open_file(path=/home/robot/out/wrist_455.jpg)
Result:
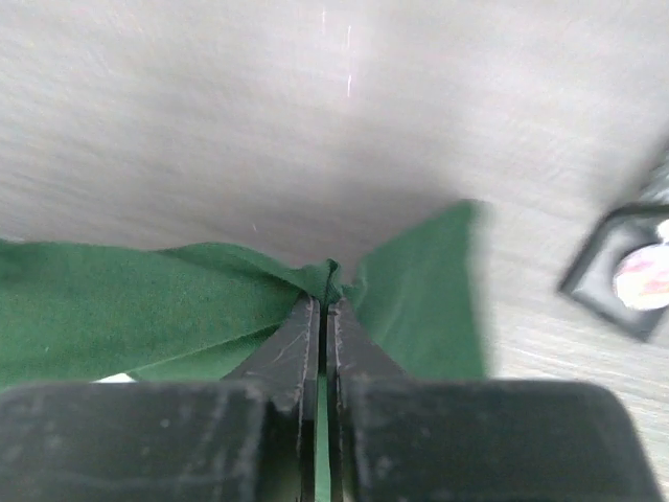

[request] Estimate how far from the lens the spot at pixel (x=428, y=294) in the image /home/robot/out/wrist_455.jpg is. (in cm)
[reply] 30.1
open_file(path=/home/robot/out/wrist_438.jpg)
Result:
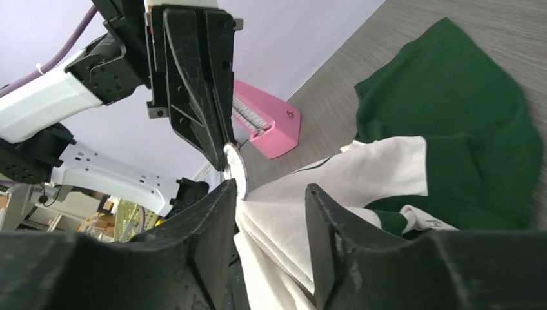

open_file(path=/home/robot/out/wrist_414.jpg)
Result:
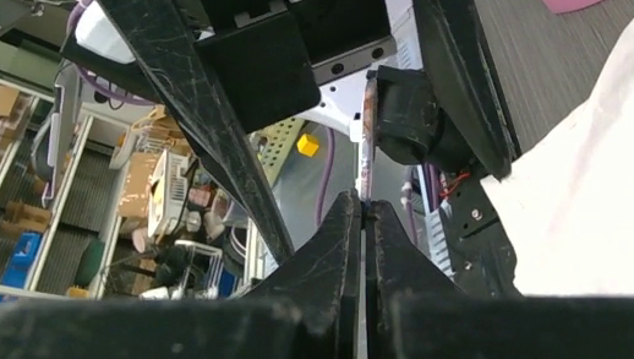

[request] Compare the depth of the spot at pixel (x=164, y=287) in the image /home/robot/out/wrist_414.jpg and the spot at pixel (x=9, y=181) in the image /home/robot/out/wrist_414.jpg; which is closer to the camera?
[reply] spot at pixel (x=164, y=287) in the image /home/robot/out/wrist_414.jpg
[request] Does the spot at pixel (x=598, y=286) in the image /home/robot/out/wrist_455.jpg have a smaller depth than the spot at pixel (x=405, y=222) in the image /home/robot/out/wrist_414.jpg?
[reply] Yes.
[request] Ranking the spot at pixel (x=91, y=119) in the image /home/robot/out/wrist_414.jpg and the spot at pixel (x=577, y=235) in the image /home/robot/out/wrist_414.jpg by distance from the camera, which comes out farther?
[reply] spot at pixel (x=91, y=119) in the image /home/robot/out/wrist_414.jpg
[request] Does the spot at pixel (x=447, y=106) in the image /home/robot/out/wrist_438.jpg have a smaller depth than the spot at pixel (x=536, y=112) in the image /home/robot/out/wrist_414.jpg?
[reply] Yes.
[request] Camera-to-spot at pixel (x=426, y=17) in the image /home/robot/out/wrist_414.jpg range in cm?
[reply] 18.5
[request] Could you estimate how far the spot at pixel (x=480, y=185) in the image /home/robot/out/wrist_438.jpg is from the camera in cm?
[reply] 28.9
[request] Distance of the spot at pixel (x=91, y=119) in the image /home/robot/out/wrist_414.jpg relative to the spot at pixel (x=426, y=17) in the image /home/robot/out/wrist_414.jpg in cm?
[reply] 466.0
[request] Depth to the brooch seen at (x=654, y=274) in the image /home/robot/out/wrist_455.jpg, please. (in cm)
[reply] 31.7
